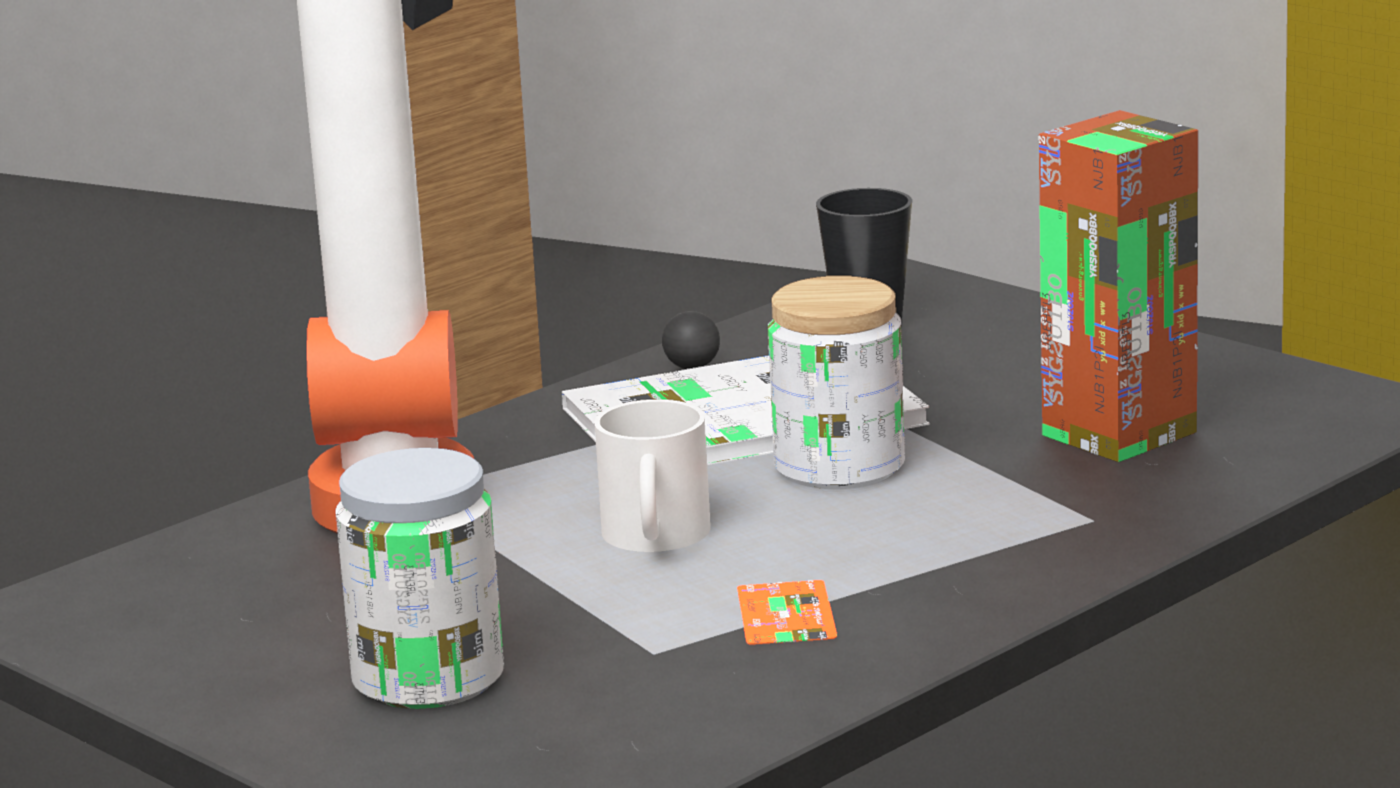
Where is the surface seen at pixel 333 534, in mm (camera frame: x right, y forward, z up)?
(-239, 2118, -92)

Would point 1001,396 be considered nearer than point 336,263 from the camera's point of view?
No

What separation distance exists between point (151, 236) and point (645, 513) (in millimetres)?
3350

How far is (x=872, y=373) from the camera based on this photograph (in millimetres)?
2120

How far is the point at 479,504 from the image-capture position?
1.851 m

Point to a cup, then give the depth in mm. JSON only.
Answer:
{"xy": [867, 236], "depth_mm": 2389}

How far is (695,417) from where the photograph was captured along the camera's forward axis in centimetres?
208.5

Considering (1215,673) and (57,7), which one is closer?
(1215,673)

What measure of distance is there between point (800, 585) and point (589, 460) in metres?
0.267

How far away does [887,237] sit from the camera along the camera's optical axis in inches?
94.21

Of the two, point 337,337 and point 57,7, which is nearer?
point 337,337

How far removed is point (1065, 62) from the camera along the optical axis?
15.094 ft

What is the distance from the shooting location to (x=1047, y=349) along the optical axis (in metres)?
2.194

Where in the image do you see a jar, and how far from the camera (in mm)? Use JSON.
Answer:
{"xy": [836, 382], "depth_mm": 2115}

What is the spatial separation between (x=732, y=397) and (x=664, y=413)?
18.5 cm

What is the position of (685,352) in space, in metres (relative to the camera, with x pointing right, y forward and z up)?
(-0.011, 2.357, 0.030)

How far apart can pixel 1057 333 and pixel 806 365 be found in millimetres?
185

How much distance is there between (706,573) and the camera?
6.653ft

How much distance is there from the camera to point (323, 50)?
2004mm
